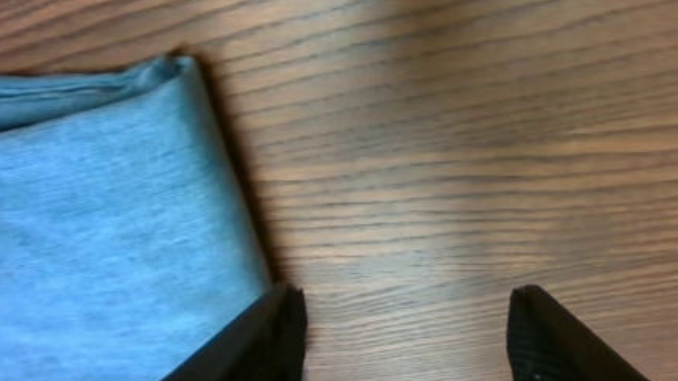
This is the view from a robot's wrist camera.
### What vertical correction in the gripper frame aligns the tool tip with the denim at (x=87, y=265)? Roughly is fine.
It's 10 cm down.

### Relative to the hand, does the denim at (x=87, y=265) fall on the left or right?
My answer: left.

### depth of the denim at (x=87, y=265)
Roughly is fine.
26 cm, roughly.

